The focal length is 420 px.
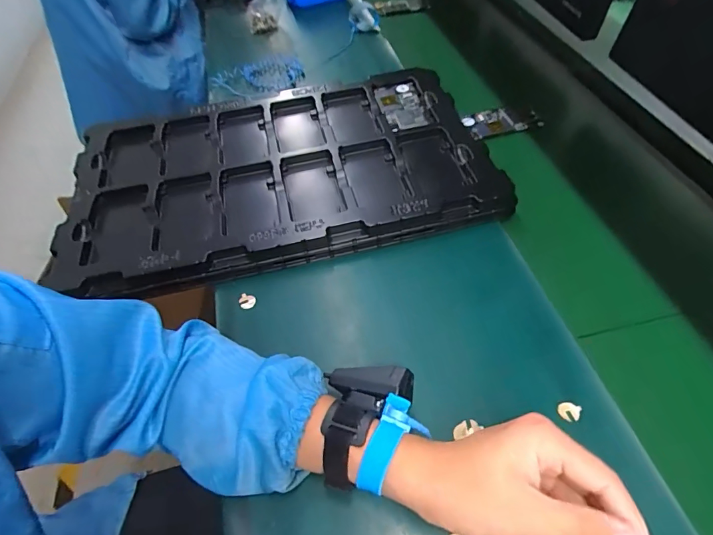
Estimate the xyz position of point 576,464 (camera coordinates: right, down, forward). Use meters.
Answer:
(0.137, 0.123, 0.262)

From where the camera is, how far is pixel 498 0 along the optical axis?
0.872 meters

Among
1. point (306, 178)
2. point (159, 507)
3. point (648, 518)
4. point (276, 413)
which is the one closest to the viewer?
point (276, 413)

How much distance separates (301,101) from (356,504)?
0.521 m

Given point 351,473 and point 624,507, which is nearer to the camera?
point 624,507

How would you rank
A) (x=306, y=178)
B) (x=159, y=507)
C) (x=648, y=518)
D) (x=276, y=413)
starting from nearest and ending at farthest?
1. (x=276, y=413)
2. (x=648, y=518)
3. (x=159, y=507)
4. (x=306, y=178)

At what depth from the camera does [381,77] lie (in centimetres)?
64.1

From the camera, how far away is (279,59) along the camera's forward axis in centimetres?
69.5

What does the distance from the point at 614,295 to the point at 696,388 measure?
0.140 m

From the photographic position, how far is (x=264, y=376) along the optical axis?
0.328m

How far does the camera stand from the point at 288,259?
48.3 centimetres

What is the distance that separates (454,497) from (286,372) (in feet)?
0.492

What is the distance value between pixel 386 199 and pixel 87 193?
1.184ft

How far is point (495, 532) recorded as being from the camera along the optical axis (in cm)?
25.3

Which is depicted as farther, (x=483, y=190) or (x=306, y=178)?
(x=306, y=178)

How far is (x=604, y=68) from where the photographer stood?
688 mm

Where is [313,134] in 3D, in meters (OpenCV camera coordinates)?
(-0.064, -0.198, 0.628)

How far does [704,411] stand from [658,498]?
0.793ft

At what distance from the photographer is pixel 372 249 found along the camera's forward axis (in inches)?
19.99

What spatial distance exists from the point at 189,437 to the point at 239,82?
556 millimetres

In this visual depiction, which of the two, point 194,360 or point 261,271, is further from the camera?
point 261,271

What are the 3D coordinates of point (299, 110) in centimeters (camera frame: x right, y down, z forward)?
(-8.4, -23.2, 62.0)

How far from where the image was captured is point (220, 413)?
1.089 feet
